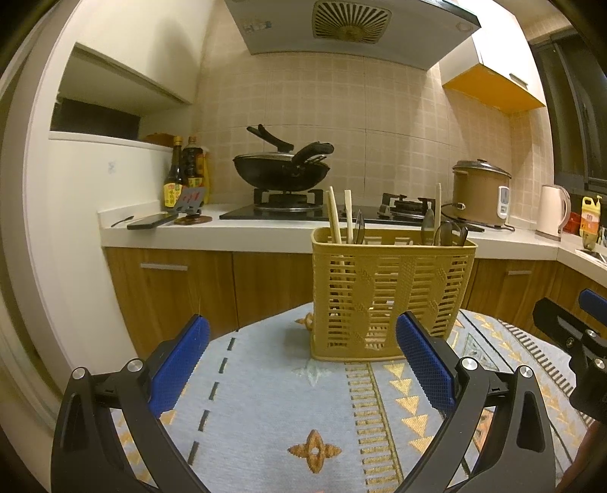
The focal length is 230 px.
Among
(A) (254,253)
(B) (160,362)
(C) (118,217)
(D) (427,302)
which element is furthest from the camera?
(C) (118,217)

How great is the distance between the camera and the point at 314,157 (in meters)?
0.58

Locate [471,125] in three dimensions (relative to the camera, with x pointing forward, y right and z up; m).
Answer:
(0.852, 0.887, 0.667)

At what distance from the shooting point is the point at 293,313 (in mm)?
358

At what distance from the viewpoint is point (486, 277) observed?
18.76 inches

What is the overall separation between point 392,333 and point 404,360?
47 millimetres

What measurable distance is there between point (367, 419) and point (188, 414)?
0.558 feet

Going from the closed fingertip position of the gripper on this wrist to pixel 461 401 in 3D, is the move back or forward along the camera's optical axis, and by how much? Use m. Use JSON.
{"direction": "back", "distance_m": 0.084}

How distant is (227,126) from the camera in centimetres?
90.2

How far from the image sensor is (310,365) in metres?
0.25

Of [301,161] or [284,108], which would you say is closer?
[301,161]

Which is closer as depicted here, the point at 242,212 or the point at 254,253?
the point at 254,253

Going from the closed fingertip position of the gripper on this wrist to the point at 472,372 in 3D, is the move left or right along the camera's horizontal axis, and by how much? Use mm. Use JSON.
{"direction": "right", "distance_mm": 58}

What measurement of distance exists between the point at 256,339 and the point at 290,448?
0.541 ft

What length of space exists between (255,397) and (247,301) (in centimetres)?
31.2

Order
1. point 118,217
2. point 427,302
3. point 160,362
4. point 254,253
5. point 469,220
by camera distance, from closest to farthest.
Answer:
point 160,362
point 427,302
point 254,253
point 118,217
point 469,220

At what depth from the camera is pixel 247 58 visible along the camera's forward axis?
799 millimetres

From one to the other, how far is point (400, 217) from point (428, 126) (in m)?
0.64

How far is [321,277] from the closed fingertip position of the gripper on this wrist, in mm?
95

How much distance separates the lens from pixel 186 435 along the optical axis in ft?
0.46

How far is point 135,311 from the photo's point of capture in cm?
52.0

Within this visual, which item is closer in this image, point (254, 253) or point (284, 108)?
point (254, 253)

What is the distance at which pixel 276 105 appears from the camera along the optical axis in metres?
0.88

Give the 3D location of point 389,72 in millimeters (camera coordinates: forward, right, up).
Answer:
(807, 411, 853)

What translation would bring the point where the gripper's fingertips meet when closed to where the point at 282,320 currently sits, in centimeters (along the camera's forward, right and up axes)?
(20.6, -3.0, -6.7)

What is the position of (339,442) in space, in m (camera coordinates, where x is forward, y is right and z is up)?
(0.148, 0.031, -0.162)

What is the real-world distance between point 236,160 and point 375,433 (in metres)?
0.70
